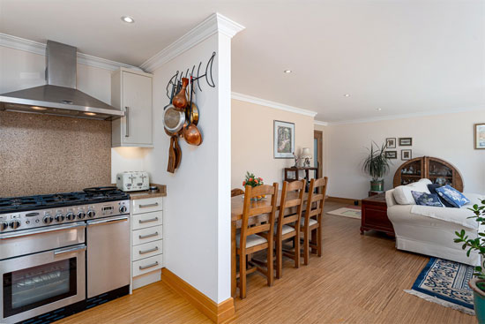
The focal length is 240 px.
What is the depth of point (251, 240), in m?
2.441
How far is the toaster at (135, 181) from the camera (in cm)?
269.6
